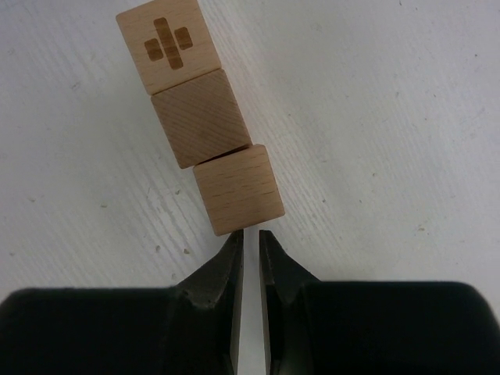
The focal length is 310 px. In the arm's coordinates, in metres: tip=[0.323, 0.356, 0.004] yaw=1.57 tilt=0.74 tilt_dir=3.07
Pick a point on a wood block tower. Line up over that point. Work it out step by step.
Wood block tower: pixel (166, 33)
Spot straight below the gripper: (251, 221)
Offset right in the image ~ -0.032 m
Offset up in the image ~ 0.080 m
Image right, in the arm's axes = (cos(yaw), sin(yaw)) = (cos(1.57), sin(1.57)) = (0.001, 1.000)
Image up, in the arm's axes = (-sin(yaw), cos(yaw)) = (-1.000, 0.001)
Move = offset right * image right + offset up * image up = -0.032 * (0.001, 1.000) + 0.080 * (-1.000, 0.001) = (-0.080, -0.032) m
New position = tip + move = (0.323, 0.356) + (-0.080, -0.032) = (0.243, 0.324) m
Distance to move = sqrt((-0.080)**2 + (-0.032)**2) = 0.086 m
Already lined up (within 0.02 m)? 0.086 >= 0.02, so no
